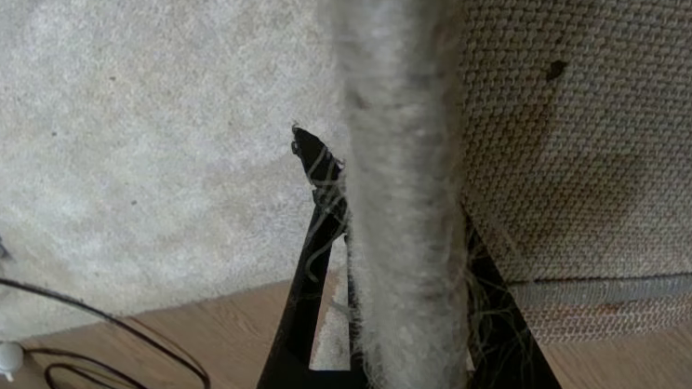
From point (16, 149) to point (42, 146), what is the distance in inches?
1.19

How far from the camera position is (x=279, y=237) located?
19.50 inches

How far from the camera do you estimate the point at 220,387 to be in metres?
0.71

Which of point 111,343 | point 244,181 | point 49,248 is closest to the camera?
point 244,181

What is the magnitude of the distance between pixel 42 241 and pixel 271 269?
0.810 ft

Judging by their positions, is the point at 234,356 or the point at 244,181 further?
the point at 234,356

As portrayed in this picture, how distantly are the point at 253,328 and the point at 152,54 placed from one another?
1.017 ft

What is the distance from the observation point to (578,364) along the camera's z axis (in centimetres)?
50.7

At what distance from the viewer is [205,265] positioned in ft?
1.80

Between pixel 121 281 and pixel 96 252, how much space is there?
0.04 meters

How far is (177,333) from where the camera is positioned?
0.65m

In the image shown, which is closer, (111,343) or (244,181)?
(244,181)

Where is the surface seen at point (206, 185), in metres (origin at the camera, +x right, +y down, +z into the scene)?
(-0.108, -0.007, 0.469)

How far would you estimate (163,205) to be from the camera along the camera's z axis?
0.50 m

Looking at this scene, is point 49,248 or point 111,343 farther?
point 111,343

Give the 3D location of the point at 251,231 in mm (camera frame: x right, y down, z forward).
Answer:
(-78, 30, 497)

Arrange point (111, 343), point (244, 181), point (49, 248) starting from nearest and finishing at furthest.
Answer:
1. point (244, 181)
2. point (49, 248)
3. point (111, 343)

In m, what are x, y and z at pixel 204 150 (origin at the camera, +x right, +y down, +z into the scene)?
(-0.104, -0.032, 0.443)

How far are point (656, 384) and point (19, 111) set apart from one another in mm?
557

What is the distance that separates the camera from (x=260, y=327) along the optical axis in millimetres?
597

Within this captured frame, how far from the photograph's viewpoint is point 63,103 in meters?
0.45

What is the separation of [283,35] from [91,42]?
138 mm

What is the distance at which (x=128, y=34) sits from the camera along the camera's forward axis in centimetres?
38.5
